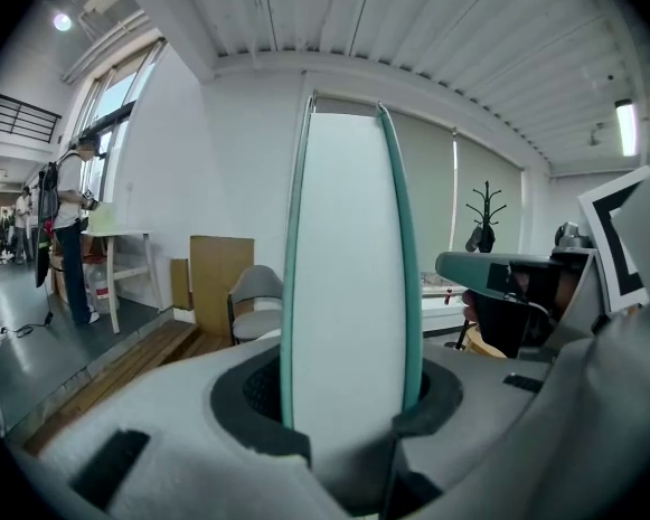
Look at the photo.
Of the two, pixel column 344, row 287 and pixel column 437, row 122, the farther is pixel column 437, row 122.
In terms of distance to the camera, between the book at column 351, row 302 and pixel column 273, row 301 the larger belongs to pixel column 273, row 301.
The camera is separated from pixel column 357, row 112 by 1.40m.
Of pixel column 357, row 249 and pixel column 458, row 157, the camera is farther from pixel column 458, row 157.
Pixel column 460, row 214 has a depth from the camera of 1.67m.
